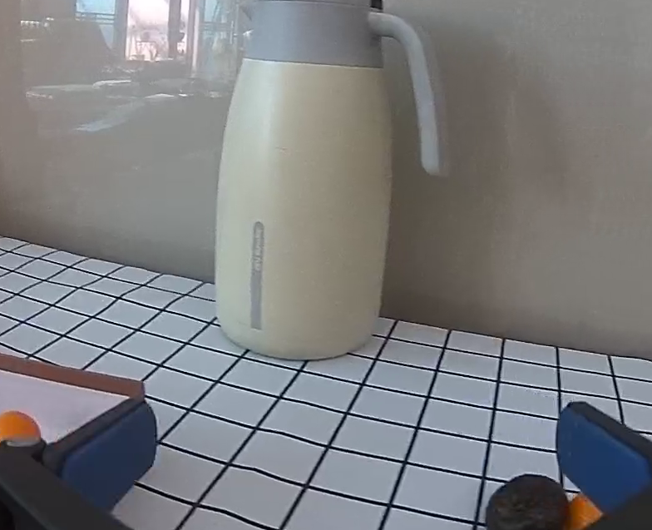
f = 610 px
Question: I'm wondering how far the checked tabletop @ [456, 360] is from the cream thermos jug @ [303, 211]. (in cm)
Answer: 17.2

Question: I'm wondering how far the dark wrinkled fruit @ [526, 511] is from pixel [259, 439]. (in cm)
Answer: 16.8

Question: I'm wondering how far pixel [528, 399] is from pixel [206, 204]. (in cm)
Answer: 36.4

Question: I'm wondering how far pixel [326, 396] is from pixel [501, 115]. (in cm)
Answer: 27.4

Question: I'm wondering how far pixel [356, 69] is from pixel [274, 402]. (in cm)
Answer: 23.4

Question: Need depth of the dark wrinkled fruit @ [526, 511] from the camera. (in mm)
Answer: 276

